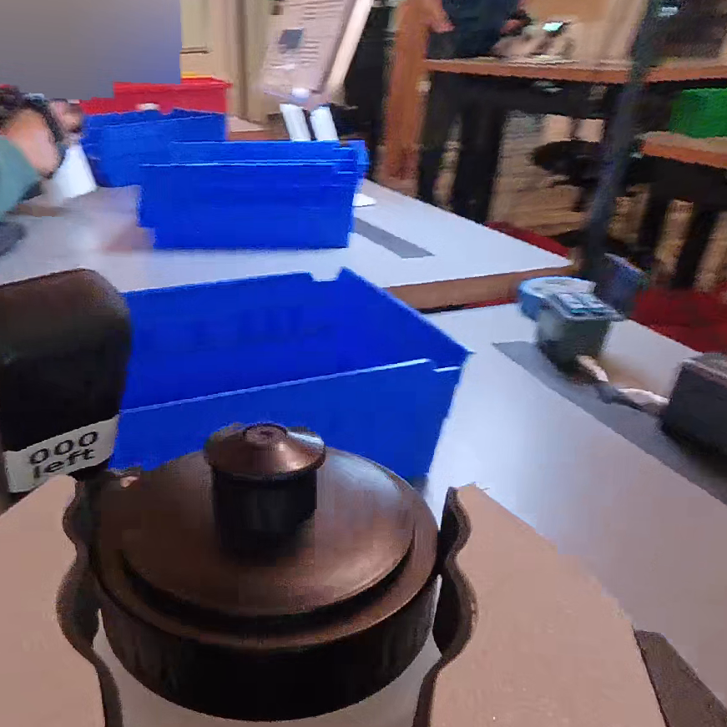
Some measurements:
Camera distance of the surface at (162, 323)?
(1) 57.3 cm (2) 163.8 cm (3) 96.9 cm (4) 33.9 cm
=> 1
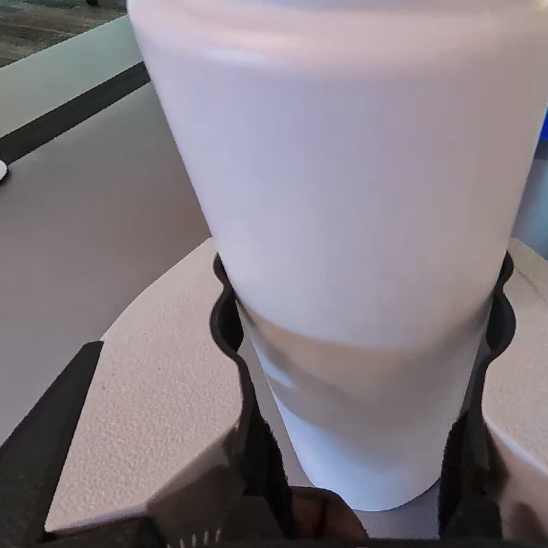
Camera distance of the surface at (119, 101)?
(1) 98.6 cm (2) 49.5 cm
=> 2
